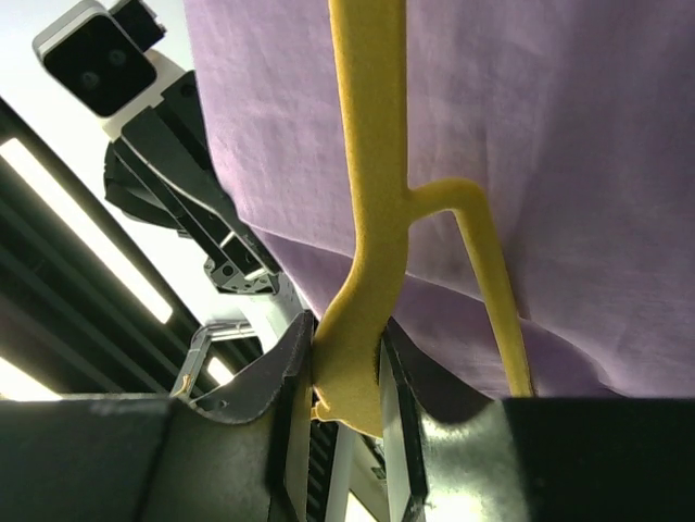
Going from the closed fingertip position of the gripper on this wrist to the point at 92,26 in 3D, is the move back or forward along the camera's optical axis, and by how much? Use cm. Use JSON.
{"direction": "forward", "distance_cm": 5.6}

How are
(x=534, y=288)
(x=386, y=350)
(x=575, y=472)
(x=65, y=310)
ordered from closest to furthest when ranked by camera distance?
(x=575, y=472)
(x=386, y=350)
(x=534, y=288)
(x=65, y=310)

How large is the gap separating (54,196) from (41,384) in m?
0.624

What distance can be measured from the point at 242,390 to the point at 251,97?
0.311 feet

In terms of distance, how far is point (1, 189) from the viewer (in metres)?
1.315

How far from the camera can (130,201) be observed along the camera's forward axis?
0.297 metres

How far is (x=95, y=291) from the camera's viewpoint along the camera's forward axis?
1.572 metres

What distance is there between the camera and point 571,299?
13.4 centimetres

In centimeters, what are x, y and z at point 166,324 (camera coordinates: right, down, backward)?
(-79.3, 25.2, -181.3)

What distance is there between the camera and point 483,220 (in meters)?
0.117

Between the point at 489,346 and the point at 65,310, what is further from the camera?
the point at 65,310

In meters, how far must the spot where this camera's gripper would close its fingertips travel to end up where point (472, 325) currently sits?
0.047

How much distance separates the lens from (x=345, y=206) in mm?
138

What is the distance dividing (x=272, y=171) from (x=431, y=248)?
0.059 meters

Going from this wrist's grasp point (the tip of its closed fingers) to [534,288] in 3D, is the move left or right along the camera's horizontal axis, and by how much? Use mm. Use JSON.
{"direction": "right", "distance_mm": 60}

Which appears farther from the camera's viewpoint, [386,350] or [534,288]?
[534,288]

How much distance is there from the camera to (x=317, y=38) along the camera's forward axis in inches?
4.75

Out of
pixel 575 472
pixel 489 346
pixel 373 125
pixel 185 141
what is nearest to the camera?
pixel 575 472

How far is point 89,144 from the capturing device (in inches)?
30.80

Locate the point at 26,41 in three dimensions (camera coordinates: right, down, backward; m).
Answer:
(-0.505, -0.347, -0.655)

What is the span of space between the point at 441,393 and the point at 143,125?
0.663 feet

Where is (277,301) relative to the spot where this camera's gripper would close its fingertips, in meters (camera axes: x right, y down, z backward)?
(-0.071, 0.016, -0.267)

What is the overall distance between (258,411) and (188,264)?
3.310 ft

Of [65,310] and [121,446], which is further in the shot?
[65,310]

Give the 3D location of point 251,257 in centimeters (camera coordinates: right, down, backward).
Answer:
(-5.3, -0.4, -22.4)

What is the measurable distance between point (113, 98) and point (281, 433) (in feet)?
0.741

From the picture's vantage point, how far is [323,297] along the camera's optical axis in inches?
6.29
